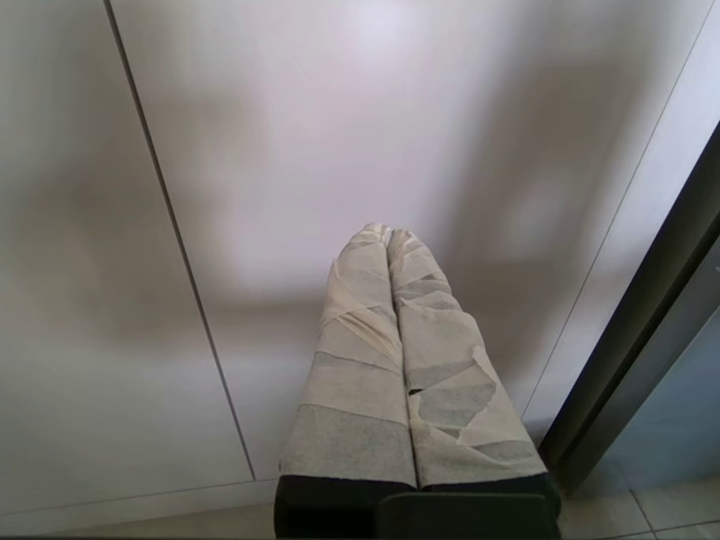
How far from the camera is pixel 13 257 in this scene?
45.2 centimetres

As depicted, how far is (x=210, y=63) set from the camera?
0.370 meters

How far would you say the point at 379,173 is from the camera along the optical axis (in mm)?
470

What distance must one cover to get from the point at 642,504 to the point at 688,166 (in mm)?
741

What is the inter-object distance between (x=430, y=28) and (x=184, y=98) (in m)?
0.191

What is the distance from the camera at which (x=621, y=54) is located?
1.436ft

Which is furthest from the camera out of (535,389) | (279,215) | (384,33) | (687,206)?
(535,389)

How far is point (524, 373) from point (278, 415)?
371mm

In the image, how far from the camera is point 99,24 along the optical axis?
0.337 meters

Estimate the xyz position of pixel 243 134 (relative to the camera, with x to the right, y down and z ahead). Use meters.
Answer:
(-0.095, -0.110, 0.414)

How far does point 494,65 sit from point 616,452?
0.697 meters

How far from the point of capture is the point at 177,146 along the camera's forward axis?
0.410 meters

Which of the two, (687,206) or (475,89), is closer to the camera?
(475,89)

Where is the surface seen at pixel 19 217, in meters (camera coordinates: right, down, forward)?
(-0.289, -0.044, 0.424)

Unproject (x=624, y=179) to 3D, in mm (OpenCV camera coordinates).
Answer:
(271, -93, 541)

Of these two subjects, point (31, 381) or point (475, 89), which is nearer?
point (475, 89)

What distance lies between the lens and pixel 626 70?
0.450 metres

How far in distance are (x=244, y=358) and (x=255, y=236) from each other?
19.8 cm

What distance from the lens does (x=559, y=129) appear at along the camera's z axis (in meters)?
0.479

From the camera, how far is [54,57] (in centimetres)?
34.4

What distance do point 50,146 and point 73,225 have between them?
0.258 feet

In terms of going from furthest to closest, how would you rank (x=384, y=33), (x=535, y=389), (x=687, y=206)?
1. (x=535, y=389)
2. (x=687, y=206)
3. (x=384, y=33)
